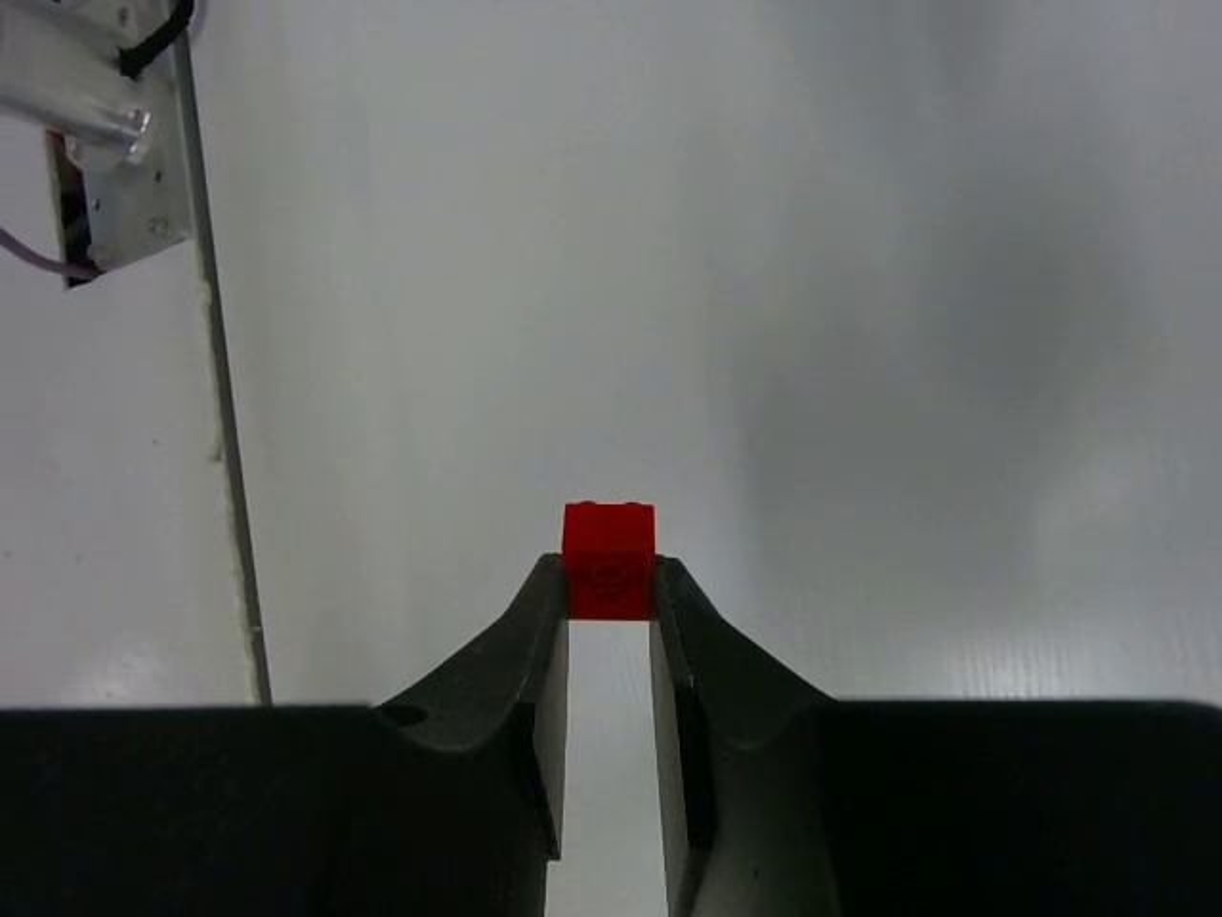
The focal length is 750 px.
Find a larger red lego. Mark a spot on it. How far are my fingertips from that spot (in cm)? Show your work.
Where the fingertips would meet: at (610, 577), depth ≈ 14.9 cm
Larger red lego: at (608, 535), depth ≈ 13.0 cm
Ahead = object depth - fingertip depth = 13.0 - 14.9 = -1.9 cm
Right of the fingertips ≈ 0.0 cm
Down from the fingertips ≈ -1.0 cm
Distance = √(ahead² + right² + down²) = √((-1.9)² + 0.0² + (-1.0)²) = 2.1 cm
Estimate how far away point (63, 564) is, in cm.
49.4
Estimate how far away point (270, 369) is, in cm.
40.6
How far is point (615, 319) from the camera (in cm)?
31.4
